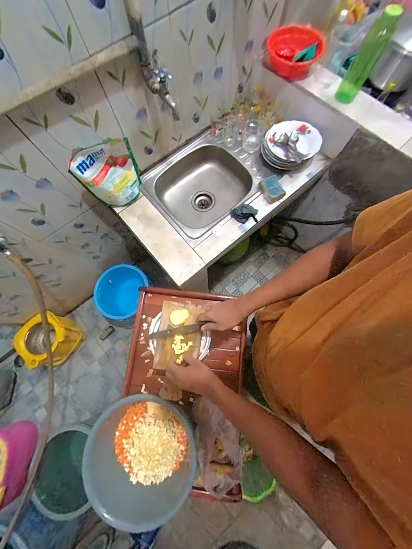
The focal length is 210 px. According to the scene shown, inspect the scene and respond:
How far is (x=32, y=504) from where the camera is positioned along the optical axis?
2.909 ft

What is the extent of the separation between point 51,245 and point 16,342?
0.702m

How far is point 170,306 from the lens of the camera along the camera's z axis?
616mm

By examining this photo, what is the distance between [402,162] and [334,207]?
11.28 inches

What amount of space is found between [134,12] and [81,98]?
0.754ft

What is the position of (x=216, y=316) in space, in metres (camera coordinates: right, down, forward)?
(0.027, 0.103, 0.507)

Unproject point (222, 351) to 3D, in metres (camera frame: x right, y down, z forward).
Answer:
(0.062, 0.288, 0.775)

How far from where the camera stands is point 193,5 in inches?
21.21

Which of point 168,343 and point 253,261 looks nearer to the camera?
point 168,343

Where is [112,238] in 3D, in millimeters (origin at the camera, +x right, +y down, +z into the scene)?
(-489, -189, 1091)

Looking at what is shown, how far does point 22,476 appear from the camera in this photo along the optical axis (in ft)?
3.572

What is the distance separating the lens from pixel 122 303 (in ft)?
3.912

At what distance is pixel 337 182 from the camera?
93.0 centimetres

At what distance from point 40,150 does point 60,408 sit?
153.3 centimetres

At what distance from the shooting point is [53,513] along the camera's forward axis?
0.899 metres

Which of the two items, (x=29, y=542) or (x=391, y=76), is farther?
(x=391, y=76)

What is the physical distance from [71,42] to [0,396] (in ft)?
5.639

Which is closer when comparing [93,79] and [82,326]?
[93,79]

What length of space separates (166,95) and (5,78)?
1.180ft

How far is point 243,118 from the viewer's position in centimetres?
93.6

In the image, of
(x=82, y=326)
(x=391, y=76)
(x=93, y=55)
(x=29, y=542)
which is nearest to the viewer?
(x=93, y=55)

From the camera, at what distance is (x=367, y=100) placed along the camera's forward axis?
81.8cm

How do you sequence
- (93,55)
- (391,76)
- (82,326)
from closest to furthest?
1. (93,55)
2. (391,76)
3. (82,326)
